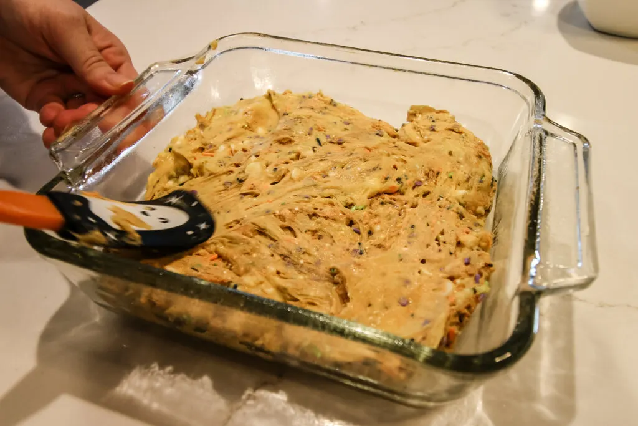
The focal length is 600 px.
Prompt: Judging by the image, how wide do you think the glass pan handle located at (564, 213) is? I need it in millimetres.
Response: 22 mm

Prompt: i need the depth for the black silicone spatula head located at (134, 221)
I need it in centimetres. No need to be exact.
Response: 25 cm

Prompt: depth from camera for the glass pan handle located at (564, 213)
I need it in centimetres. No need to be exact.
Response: 25 cm

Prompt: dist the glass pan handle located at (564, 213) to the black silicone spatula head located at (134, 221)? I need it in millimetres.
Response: 177 mm

